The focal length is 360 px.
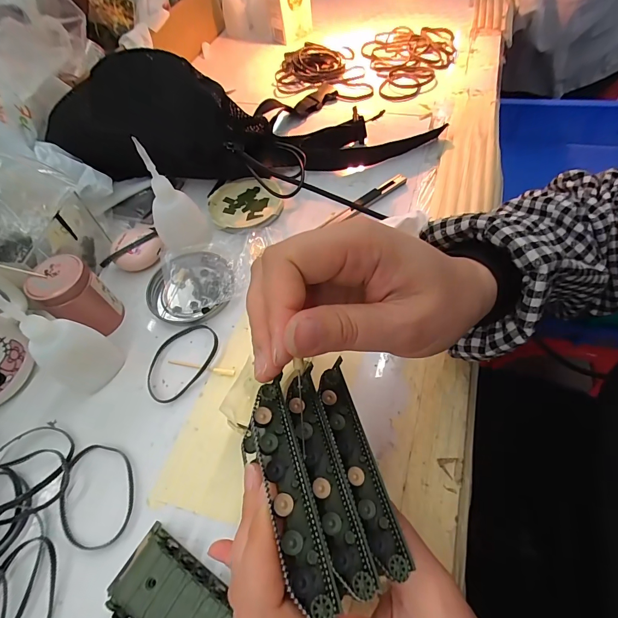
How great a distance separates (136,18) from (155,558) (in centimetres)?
64.4

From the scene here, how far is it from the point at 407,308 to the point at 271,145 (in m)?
0.317

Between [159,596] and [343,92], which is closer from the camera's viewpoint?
[159,596]

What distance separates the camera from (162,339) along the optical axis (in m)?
0.310

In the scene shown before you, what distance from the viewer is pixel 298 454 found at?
155mm

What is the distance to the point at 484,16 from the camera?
61.5 centimetres

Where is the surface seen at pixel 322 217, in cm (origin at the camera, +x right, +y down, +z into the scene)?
(1.5, -9.6, 37.3)

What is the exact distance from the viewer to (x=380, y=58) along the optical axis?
545 mm

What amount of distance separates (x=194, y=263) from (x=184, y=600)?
0.856ft

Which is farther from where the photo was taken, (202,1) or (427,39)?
(202,1)

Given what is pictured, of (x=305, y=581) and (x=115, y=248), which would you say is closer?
(x=305, y=581)

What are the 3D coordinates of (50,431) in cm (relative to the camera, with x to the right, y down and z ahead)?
(-19.7, 9.3, 27.1)

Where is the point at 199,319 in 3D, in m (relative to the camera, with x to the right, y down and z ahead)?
(-0.096, 0.009, 0.313)

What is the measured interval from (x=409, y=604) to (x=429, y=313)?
4.64 inches

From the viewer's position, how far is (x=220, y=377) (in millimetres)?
283

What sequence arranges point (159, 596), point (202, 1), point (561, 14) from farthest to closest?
point (561, 14)
point (202, 1)
point (159, 596)

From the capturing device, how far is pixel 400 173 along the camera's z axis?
1.288ft

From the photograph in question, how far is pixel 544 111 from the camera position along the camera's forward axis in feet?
2.000

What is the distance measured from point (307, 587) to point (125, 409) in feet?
0.680

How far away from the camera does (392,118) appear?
0.458 m

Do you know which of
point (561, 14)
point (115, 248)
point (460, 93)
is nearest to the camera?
point (115, 248)

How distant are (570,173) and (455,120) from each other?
0.195 m

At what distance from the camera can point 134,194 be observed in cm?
40.6
